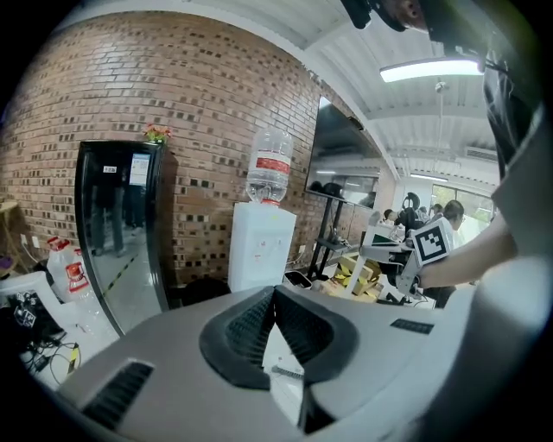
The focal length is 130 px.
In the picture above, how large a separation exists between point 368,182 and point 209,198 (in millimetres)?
1660

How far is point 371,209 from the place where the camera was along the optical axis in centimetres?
156.5

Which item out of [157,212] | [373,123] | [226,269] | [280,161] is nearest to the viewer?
[157,212]

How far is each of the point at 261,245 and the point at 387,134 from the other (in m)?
4.042

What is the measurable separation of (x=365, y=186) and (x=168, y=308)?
1955 mm

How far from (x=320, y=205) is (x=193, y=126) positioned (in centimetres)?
153.2

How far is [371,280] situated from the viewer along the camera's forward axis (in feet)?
3.359

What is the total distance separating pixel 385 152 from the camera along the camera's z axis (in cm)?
277.6

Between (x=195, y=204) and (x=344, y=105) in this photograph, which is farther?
(x=344, y=105)

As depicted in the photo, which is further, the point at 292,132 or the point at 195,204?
the point at 292,132

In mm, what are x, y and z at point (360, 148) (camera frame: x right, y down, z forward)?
(849, -724, 1102)

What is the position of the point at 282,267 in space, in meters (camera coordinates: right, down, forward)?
(0.035, 0.333, 0.874)

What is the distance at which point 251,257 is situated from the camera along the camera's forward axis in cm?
72.5

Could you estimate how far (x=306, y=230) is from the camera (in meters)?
1.568

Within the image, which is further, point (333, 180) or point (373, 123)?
point (373, 123)

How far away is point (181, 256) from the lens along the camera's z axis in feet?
2.853

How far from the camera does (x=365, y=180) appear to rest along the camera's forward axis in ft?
4.188

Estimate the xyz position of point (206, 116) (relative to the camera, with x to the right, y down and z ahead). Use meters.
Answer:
(-0.498, -0.726, 0.712)

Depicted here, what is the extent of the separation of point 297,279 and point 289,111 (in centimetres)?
170.3

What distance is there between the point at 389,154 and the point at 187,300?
5.276 metres

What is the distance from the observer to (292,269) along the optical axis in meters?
1.622

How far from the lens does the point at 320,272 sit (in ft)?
5.026

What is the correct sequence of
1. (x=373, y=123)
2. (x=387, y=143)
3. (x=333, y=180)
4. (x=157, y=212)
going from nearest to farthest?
(x=157, y=212) < (x=333, y=180) < (x=373, y=123) < (x=387, y=143)
